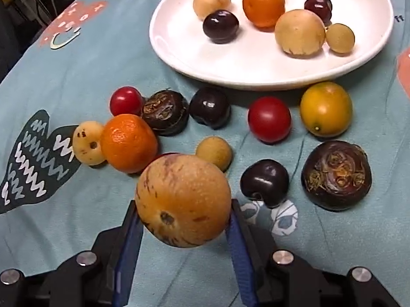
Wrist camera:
[INFO] the orange at pixel x=263, y=4 compared to the large tan-orange round fruit at pixel x=183, y=201, nearer: The large tan-orange round fruit.
[INFO] the red tomato at pixel x=269, y=119 grasp width: 30 millimeters.
[INFO] the large tan-orange round fruit at pixel x=183, y=201 est. width: 40 millimeters.
[INFO] farther from viewpoint the yellow citrus at pixel x=325, y=109 vs the white plate at pixel x=355, y=47: The white plate.
